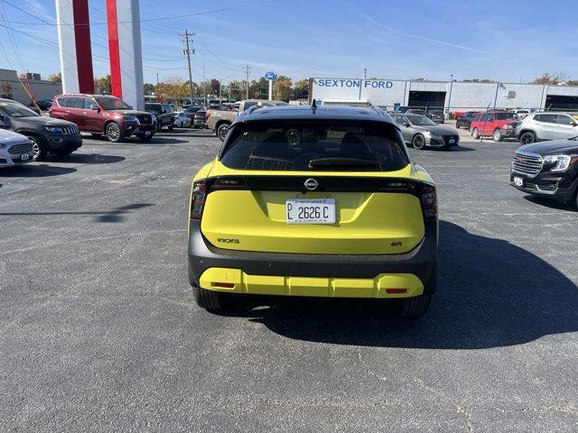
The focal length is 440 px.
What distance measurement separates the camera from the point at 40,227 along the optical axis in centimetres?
641

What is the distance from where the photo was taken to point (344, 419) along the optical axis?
102 inches

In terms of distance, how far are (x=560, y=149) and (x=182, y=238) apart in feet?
23.5

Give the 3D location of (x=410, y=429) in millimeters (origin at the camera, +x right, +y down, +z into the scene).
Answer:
(700, 1231, 2508)

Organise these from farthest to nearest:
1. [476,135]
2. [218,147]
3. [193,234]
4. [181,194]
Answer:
[476,135] > [218,147] > [181,194] > [193,234]

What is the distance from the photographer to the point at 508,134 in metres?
26.0

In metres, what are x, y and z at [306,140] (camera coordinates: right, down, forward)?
(0.14, -0.61, 3.45)

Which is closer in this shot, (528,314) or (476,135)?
(528,314)

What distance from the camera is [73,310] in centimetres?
389

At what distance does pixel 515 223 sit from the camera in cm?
722

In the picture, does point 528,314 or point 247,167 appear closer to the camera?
point 247,167

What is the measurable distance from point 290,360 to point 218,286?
0.76 m

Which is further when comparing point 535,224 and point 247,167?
point 535,224

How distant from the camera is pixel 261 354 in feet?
10.7

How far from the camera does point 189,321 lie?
3.74m

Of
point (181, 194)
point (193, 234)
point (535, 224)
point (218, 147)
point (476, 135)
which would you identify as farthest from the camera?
point (476, 135)

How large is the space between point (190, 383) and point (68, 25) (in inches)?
1095

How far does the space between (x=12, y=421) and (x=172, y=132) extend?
27.1 metres

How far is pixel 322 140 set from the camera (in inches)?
136

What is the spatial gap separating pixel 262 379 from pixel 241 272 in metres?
0.74

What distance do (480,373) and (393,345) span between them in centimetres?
64

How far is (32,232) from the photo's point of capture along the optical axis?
20.3 feet

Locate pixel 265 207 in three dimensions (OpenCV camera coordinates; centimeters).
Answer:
(-17, -6, 312)
